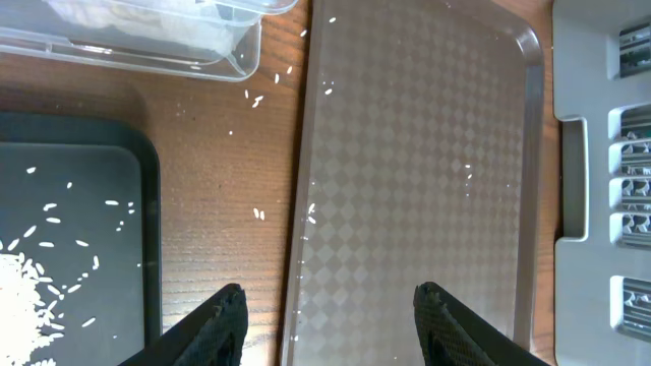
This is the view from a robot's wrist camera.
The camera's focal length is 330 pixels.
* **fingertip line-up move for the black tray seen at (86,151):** Left: 14.2 cm, then up: 0.4 cm
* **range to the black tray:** 19.3 cm
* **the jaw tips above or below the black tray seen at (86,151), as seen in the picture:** Below
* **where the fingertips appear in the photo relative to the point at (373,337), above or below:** Above
